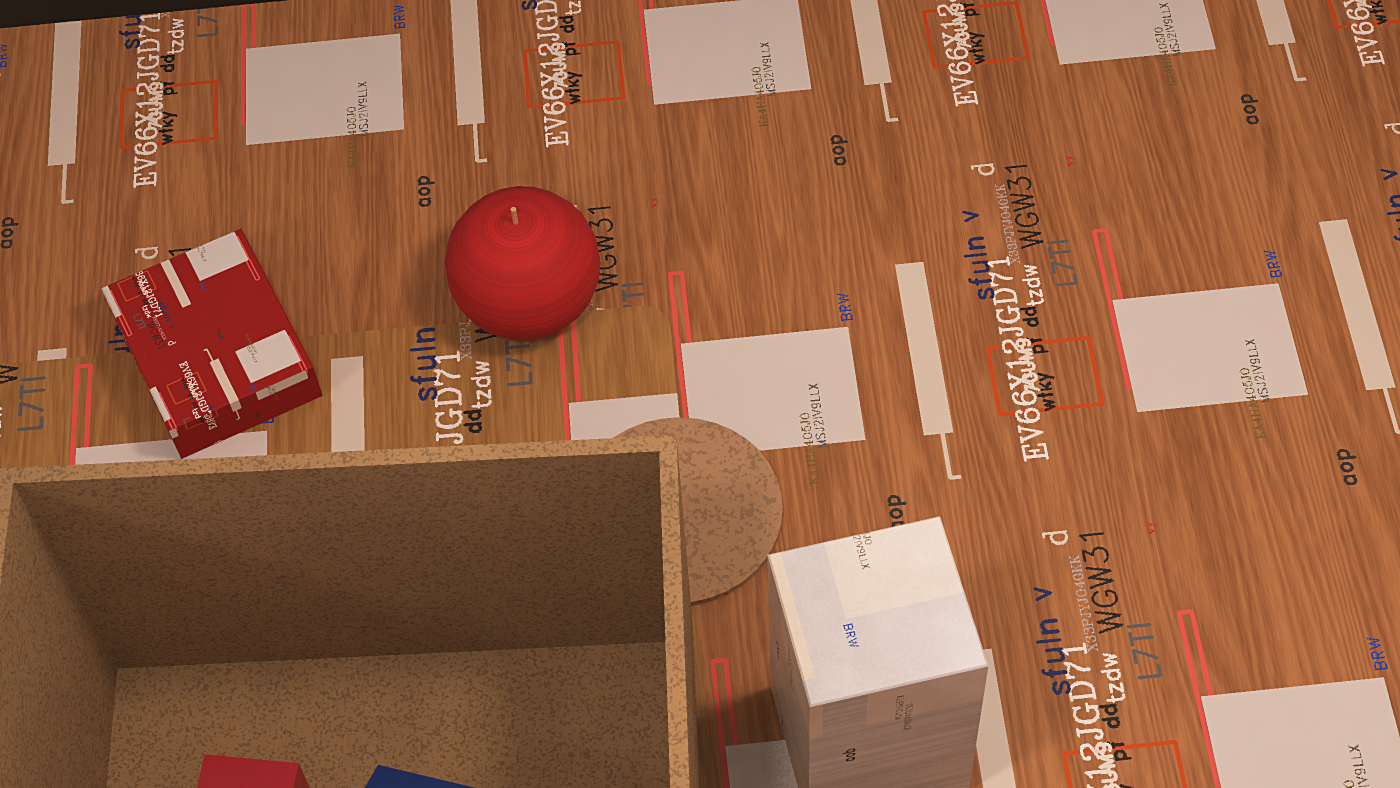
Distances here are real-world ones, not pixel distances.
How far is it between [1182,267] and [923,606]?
0.999 ft

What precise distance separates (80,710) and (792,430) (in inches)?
13.43

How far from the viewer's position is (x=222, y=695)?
106.1 centimetres

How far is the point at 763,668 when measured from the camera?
106.3 centimetres

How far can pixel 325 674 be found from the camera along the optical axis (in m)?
1.06

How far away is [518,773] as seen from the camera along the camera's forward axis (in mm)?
1037

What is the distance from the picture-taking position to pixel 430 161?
1.21m

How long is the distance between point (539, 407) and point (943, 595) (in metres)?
0.27

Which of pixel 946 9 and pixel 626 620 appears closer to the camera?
pixel 626 620

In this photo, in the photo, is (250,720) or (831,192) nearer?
(250,720)

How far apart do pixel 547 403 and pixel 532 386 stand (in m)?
0.01

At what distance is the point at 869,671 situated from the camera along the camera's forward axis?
923mm

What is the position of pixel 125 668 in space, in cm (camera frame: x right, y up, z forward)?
(-25.2, -12.1, 106.9)

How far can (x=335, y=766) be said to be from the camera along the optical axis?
1042 mm

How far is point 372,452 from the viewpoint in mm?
928

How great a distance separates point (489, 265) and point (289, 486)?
202 millimetres

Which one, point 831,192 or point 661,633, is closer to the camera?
point 661,633

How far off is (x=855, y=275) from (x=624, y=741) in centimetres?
26.3

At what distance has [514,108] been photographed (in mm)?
1228

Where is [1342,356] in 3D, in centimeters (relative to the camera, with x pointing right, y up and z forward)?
(30.0, 1.7, 113.5)

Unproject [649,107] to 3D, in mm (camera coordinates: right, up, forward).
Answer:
(-25, 144, 1225)
